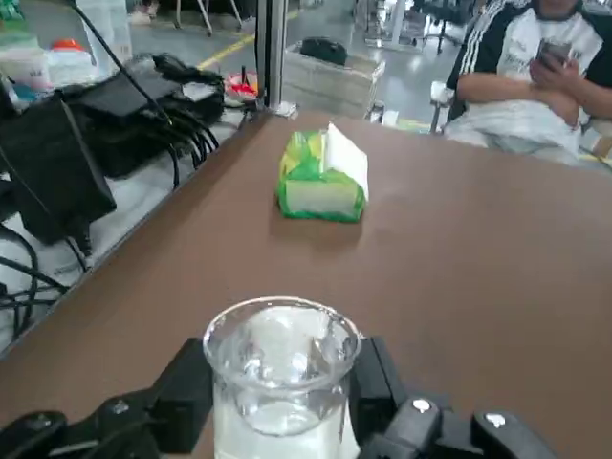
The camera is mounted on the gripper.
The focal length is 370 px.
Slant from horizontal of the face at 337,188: 88 degrees
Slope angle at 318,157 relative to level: 7 degrees
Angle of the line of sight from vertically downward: 50 degrees
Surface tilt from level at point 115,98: 3 degrees
